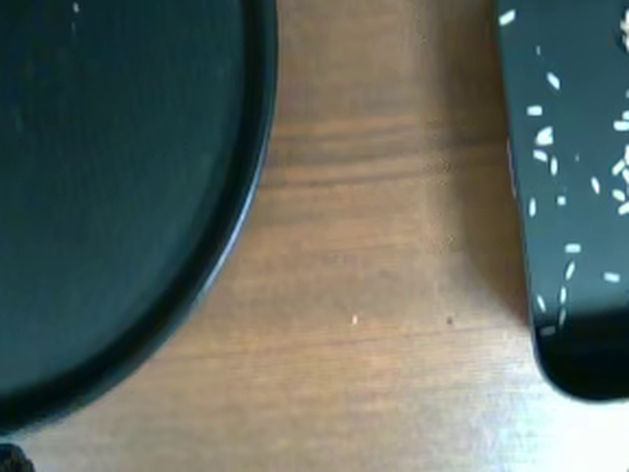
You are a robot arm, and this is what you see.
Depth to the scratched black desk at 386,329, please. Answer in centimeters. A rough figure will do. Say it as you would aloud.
not in the image
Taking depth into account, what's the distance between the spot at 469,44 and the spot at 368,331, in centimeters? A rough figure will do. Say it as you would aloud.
thirteen centimetres
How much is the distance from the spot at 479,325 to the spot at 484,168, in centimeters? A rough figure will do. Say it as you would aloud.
seven centimetres
